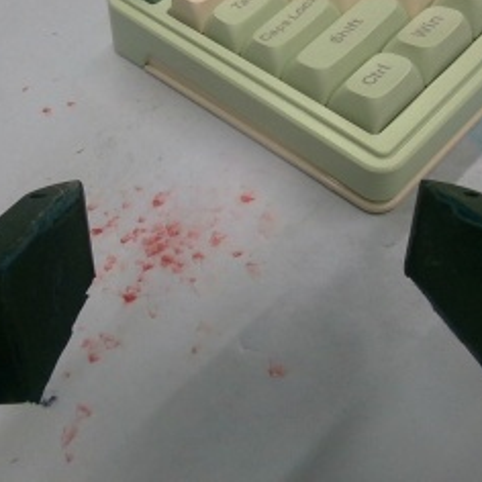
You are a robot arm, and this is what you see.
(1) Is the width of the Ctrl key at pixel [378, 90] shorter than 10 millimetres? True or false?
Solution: false
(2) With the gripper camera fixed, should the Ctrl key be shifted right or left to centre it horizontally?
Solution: left
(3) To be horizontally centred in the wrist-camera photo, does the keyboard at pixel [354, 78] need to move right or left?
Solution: left
